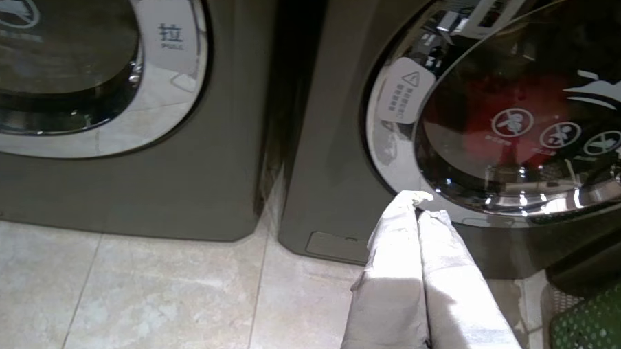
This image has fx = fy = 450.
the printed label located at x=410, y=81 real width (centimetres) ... 5.4
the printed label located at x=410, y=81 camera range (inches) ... 21.2
